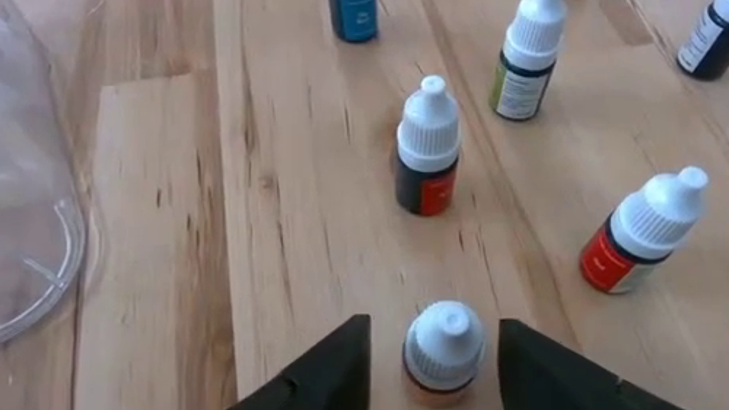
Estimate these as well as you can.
Q: Give the 3D distance separating the white cap at pixel x=427, y=130 and the small white-capped bottle at pixel x=534, y=31. I need it in cm. Roughly is fine.
A: 5
Q: is the white cap at pixel x=427, y=130 over 2.7 cm wide
A: No
Q: Estimate the distance between the camera and the white cap at pixel x=427, y=130. I need it in cm. Roughly is fine.
A: 12
